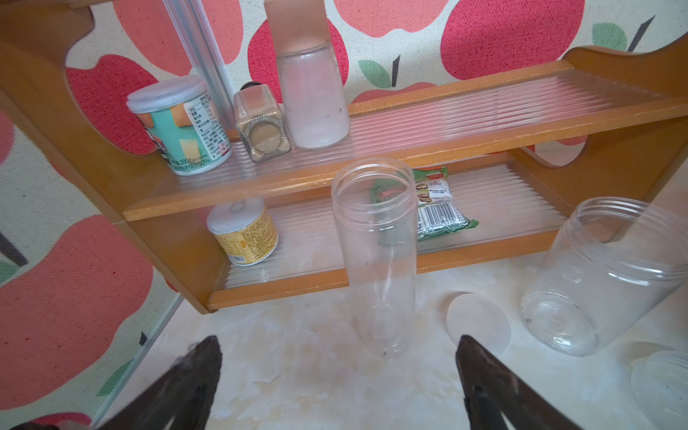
1. What's the sideways correction so the jaws line up with the tall narrow jar, in cm? Roughly is fine. Write numbers in words.
two centimetres to the right
2. Which is the shorter reach from the fingertips, the green printed packet or the frosted lid?
the frosted lid
3. The wooden rack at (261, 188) — how far ahead of the fingertips along the approach axis, in cm? Roughly is fine. Write numbers in words.
twelve centimetres
